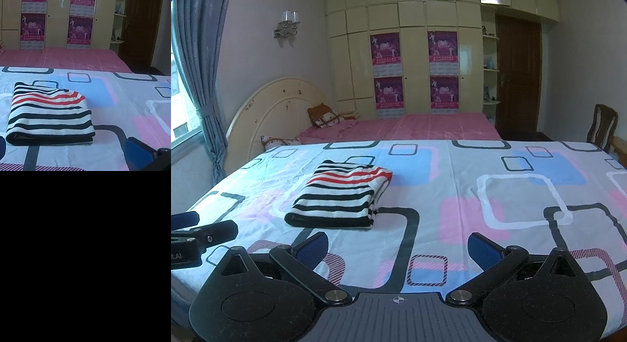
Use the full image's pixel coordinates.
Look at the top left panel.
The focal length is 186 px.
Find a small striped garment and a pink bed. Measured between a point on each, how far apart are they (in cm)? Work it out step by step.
Small striped garment: pixel (49, 115), depth: about 43.9 cm
Pink bed: pixel (46, 57), depth: about 182.5 cm
Difference in the image plane: about 47.0 cm
Depth difference = 182.5 - 43.9 = 138.6 cm
Total distance = sqrt(difference in the image plane^2 + depth difference^2) = sqrt(47.0^2 + 138.6^2) = 146.4 cm
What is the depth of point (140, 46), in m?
3.278
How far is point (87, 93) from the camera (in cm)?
66.9
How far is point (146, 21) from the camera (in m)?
3.049
